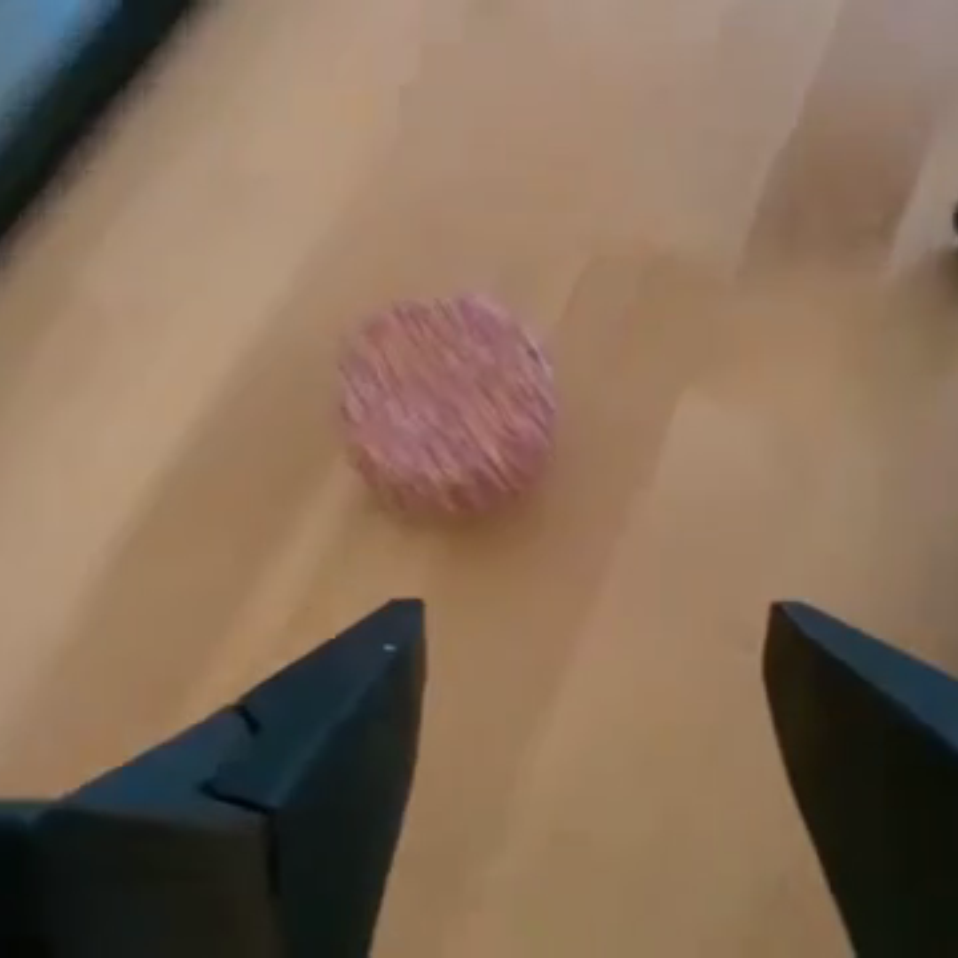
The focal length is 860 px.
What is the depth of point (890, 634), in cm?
25.0
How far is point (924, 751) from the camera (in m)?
0.071
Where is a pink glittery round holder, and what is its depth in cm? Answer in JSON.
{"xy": [448, 400], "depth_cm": 24.0}
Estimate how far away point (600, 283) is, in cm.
29.8
